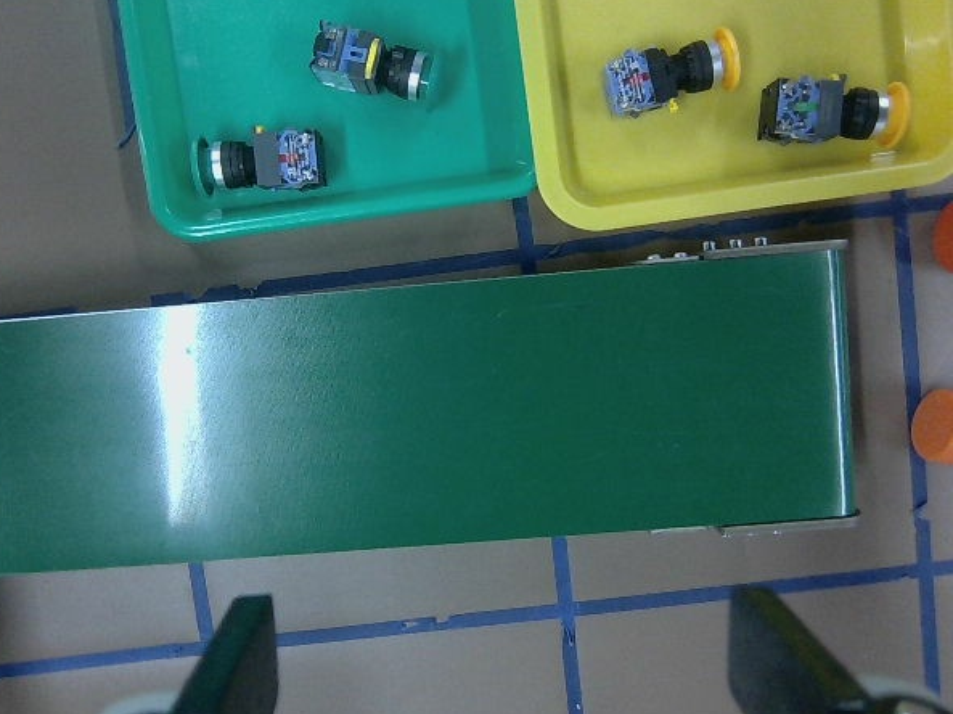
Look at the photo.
<question>How far vertically does the green tray at pixel column 219, row 28 sit from the gripper's forward line, in the gripper's own frame?
(A) 22.0 cm up (B) 22.0 cm down</question>
<answer>(A)</answer>
<question>To get my fingers lined up with the green tray at pixel column 219, row 28, which way and how far do I move sideways?
(A) 15.6 cm to the right (B) 15.6 cm to the left</question>
<answer>(B)</answer>
<question>How deep is the green tray at pixel column 219, row 28 relative to the fingertips, in the gripper's pointing direction?
(A) 69.9 cm (B) 34.6 cm</question>
<answer>(B)</answer>
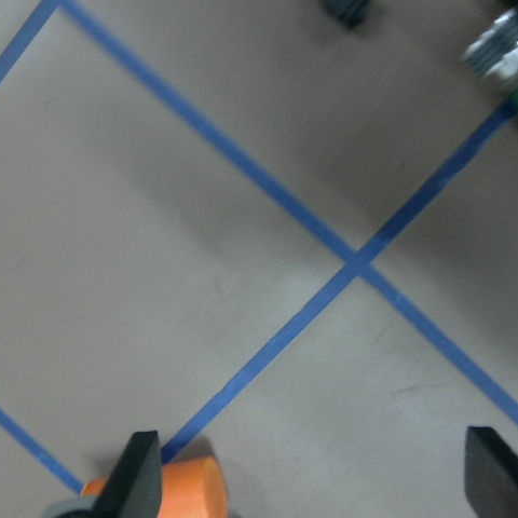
<question>How far vertically does the orange cyl sit from the gripper's forward line, in the gripper's own frame?
(A) 8.8 cm down (B) 8.8 cm up</question>
<answer>(A)</answer>
<question>To get my fingers lined up with the orange cyl, which way and how far do I move sideways?
(A) 5.7 cm to the left (B) 5.7 cm to the right</question>
<answer>(A)</answer>
<question>How deep is the orange cyl relative to the fingertips, in the gripper's pointing direction?
(A) 7.3 cm (B) 12.0 cm (C) 19.8 cm</question>
<answer>(B)</answer>
